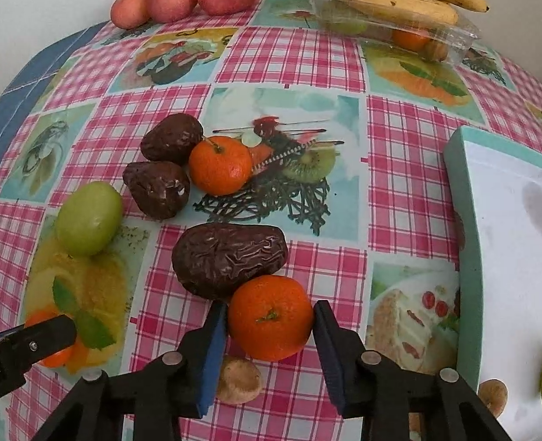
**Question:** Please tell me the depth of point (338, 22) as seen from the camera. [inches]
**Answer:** 8.1 inches

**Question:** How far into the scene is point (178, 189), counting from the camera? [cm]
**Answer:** 14.0 centimeters

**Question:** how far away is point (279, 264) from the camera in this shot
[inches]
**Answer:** 5.1 inches

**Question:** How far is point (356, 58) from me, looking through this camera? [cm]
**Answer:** 20.8 centimeters

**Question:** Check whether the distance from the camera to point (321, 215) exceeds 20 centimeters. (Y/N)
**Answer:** N

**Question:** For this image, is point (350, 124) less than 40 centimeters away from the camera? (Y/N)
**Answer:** Y

